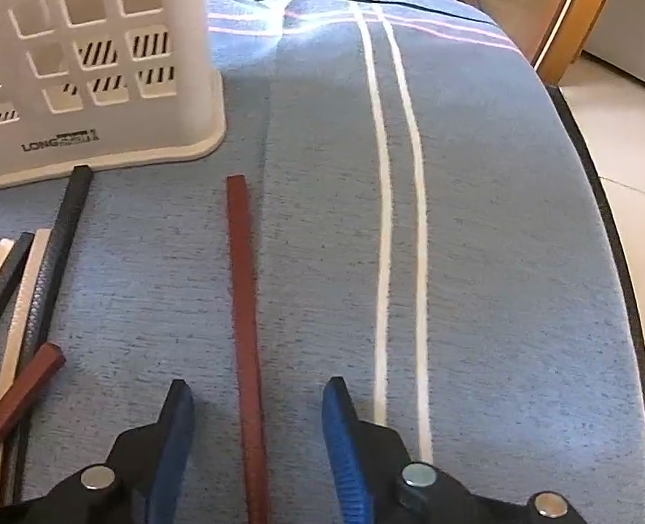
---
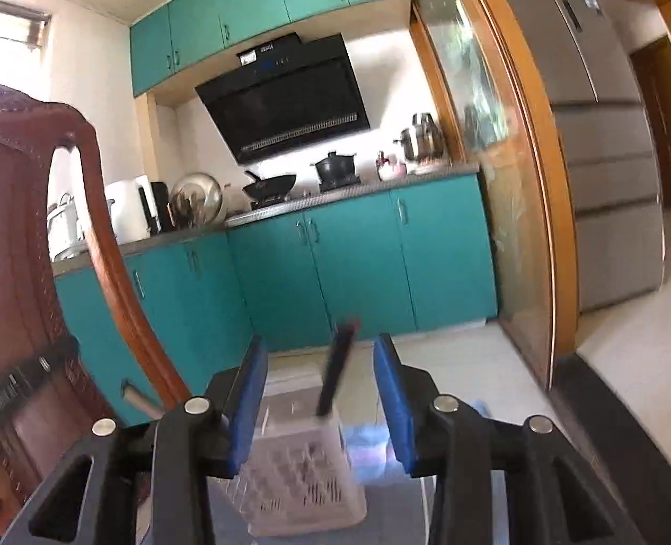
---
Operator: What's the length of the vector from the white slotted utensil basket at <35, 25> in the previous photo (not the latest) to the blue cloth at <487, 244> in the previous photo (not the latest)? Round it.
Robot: 7 in
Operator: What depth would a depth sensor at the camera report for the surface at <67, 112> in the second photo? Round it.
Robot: 12 in
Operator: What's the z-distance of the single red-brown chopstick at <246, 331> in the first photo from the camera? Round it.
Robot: 5 in
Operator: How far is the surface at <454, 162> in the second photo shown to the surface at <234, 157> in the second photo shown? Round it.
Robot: 53 in
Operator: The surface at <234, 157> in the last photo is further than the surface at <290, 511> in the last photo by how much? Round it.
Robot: 65 in
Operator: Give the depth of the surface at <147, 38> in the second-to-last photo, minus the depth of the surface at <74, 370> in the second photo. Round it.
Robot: -5 in
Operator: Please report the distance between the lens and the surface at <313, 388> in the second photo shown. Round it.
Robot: 12 in
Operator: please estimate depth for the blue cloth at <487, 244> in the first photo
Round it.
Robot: 6 in
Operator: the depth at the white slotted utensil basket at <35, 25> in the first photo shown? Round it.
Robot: 4 in
